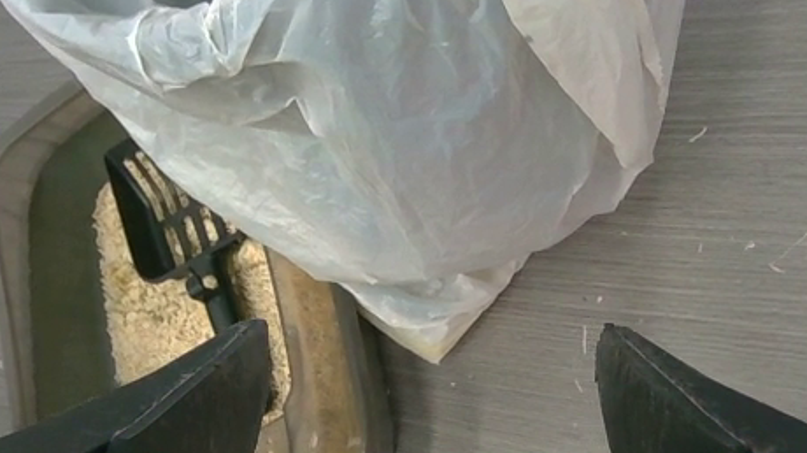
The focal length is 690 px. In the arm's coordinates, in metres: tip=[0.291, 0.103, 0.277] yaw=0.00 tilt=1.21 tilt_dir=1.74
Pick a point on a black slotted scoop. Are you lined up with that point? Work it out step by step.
Black slotted scoop: at (179, 239)
Spot straight below the gripper: (624, 418)
Error right in the picture ≈ -0.304 m
Error up in the picture ≈ 0.133 m
Picture right, in the arm's axes = (cos(yaw), sin(yaw)) = (cos(0.00), sin(0.00)) = (1.000, 0.000)
Picture up, in the arm's axes = (-sin(yaw), cos(yaw)) = (0.000, 1.000)
Move = error right × picture right + error up × picture up = -0.304 × (1.000, 0.000) + 0.133 × (0.000, 1.000) = (-0.304, 0.133) m
New position = tip + move = (0.291, 0.103) + (-0.304, 0.133) = (-0.013, 0.236) m
Distance to move = √((-0.304)² + 0.133²) = 0.332 m
Lined up (within 0.02 m)? 0.332 ≥ 0.02, so no
